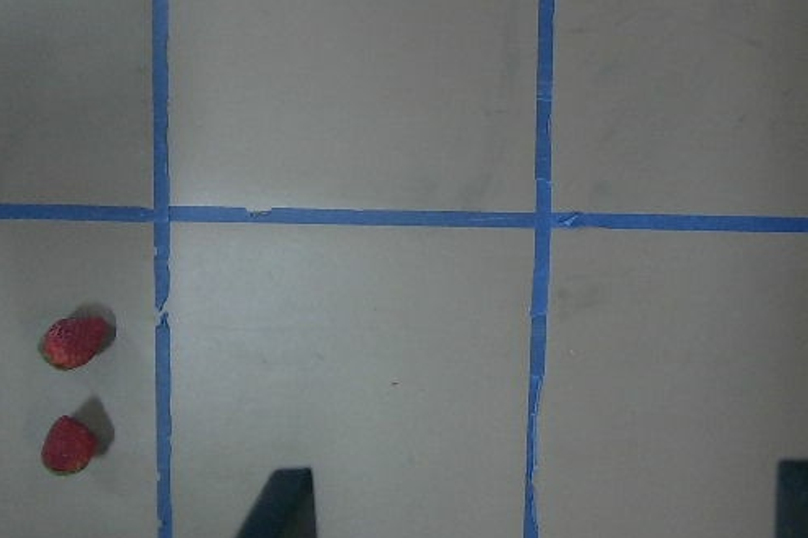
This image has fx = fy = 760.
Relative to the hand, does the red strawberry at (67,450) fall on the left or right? From what I can see, left.
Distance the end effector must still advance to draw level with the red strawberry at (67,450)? Approx. 29 cm.
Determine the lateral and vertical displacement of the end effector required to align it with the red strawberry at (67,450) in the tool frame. Move 27 cm to the left and 12 cm down.
